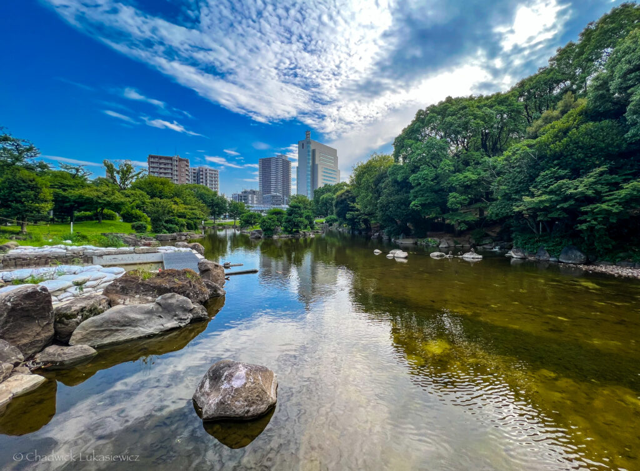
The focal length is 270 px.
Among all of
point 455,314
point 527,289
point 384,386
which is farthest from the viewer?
point 527,289

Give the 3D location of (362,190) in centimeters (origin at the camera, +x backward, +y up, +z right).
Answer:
(-4866, 808, 769)

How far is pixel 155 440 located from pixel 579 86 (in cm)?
3866

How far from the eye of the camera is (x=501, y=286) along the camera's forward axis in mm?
13875

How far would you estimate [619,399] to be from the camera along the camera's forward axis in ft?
17.3

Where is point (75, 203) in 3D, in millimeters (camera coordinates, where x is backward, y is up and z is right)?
(-25453, 2994, -22982)

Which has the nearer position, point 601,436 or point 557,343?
point 601,436

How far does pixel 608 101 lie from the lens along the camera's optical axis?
57.8ft

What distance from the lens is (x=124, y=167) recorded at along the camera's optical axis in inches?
1713

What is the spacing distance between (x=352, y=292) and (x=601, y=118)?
21.2m

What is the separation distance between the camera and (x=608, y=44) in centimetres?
2292

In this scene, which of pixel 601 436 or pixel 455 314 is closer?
pixel 601 436

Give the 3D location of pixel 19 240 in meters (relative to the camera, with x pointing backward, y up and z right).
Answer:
(-17.17, -0.32, -19.03)

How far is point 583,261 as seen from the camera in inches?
754

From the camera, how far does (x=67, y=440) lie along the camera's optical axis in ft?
14.0

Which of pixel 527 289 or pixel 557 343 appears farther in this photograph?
pixel 527 289

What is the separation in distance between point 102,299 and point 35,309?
5.63 feet

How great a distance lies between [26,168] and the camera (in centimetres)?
3014

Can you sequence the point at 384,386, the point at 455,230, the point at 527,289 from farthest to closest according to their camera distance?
the point at 455,230 > the point at 527,289 > the point at 384,386

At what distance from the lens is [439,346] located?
25.1 ft

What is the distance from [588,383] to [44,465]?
988cm

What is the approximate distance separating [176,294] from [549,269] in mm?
21705

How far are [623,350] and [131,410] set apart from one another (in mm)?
11756
